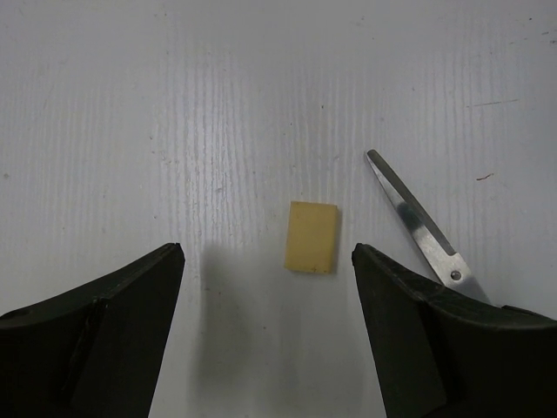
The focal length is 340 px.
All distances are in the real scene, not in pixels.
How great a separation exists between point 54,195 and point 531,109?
0.245 metres

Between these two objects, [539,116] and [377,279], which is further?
[539,116]

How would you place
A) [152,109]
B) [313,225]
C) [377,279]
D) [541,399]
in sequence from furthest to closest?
1. [152,109]
2. [313,225]
3. [377,279]
4. [541,399]

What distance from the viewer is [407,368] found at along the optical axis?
8.8cm

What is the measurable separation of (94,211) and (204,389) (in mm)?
107

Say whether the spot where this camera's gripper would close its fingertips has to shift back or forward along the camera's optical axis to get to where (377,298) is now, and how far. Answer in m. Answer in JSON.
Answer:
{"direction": "back", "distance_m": 0.035}

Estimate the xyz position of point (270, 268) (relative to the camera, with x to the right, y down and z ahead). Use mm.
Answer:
(-5, 27, 168)

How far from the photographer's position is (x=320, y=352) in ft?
0.536

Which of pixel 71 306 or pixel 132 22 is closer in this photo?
pixel 71 306

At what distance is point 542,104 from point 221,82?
0.158m

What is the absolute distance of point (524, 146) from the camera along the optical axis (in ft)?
0.530

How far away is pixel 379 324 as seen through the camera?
0.370ft

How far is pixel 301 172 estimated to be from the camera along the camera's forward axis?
17.0cm

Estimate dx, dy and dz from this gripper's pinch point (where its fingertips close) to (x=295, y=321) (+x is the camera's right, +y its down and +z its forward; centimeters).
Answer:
(1.3, 3.6, 1.6)

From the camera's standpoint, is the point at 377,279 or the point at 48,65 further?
the point at 48,65

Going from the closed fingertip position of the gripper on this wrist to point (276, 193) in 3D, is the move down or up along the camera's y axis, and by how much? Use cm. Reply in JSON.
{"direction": "up", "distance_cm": 2.6}

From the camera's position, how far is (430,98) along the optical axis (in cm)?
16.7

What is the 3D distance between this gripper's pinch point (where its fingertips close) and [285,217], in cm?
2.6

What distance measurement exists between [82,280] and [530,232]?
22.3 cm

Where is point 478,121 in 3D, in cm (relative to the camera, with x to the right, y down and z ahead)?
(9.6, -4.5, 16.4)

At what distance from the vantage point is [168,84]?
0.178 m

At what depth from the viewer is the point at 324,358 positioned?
0.163 metres

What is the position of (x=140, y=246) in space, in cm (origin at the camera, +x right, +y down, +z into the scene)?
(-7.2, 1.6, 17.4)

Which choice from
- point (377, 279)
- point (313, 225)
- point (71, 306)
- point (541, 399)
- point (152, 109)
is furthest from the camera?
point (152, 109)

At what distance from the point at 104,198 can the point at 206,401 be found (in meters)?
0.115

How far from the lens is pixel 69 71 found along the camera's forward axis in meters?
0.184

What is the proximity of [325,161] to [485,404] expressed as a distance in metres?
0.125
